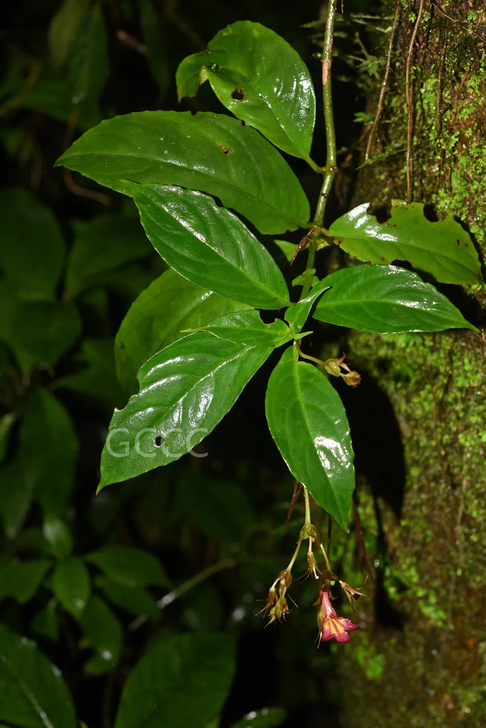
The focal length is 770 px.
Query: How far is the pink flower from where the picture was taken? Give it in inches. Reply in plain English.
Result: From where the picture was taken, the pink flower is about 12.8 in away.
Query: How far is pixel (387,597) from where the picture was taken? Give it in inches. Reply in plain English.
Result: From where the picture was taken, pixel (387,597) is about 17.7 in away.
Query: How far is pixel (460,147) from where the picture was taken? Give it in inches. Reply in plain English.
Result: From where the picture was taken, pixel (460,147) is about 14.1 in away.
Query: How far is pixel (390,145) from where the picture was taken? Give it in inches. Reply in plain English.
Result: From where the picture was taken, pixel (390,145) is about 15.3 in away.
